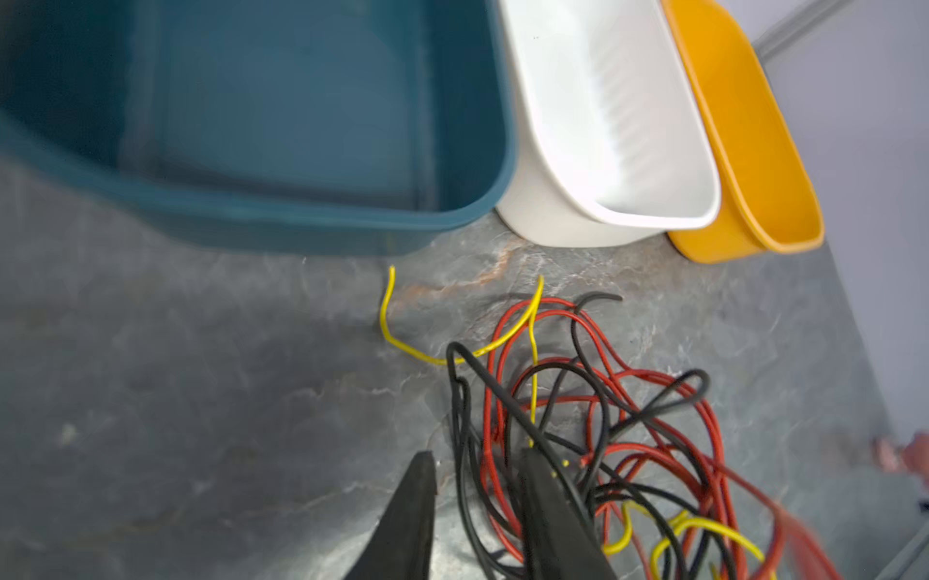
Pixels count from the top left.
how much up/down does the arm need to go, in the tool frame, to face the teal bin near (276, 125) straight on
I need it in centimeters. Round it.
Up: 8 cm.

How far does the TCP still need to travel forward to reach the level of the yellow bin near (769, 210)? I need it in centimeters. Round it.
27 cm.

From the wrist camera view, how far is the white plastic tray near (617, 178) from the fingertips? I need it in centimeters. Round it.
26 cm.

